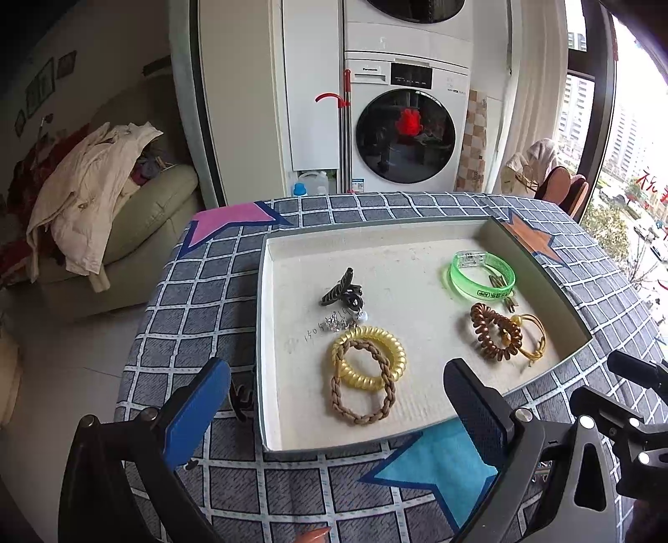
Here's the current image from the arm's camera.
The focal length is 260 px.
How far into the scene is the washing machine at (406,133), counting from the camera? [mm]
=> 1031 millimeters
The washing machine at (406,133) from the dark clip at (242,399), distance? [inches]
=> 48.9 inches
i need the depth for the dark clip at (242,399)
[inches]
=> 6.8 inches
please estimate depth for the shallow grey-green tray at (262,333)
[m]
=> 0.188 meters
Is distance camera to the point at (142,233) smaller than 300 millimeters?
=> no
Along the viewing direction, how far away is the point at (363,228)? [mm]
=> 279 millimeters
